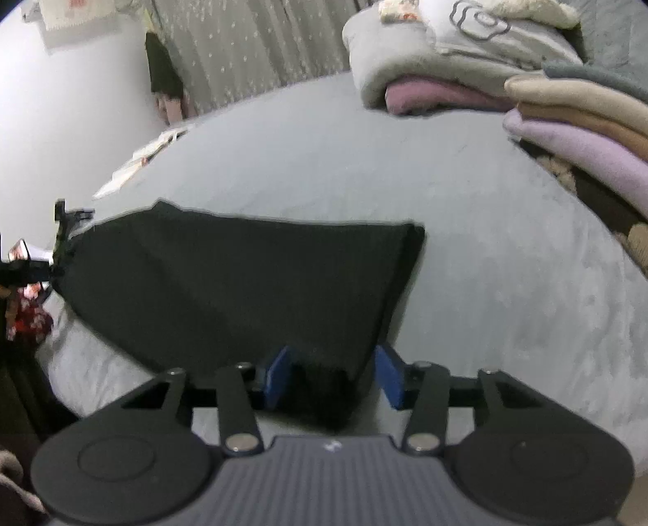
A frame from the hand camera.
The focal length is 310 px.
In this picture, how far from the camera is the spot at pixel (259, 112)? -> 110.1 centimetres
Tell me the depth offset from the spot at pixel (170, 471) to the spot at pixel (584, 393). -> 9.3 centimetres
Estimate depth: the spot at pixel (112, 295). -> 34.9 centimetres
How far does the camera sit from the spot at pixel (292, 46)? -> 204.6 centimetres
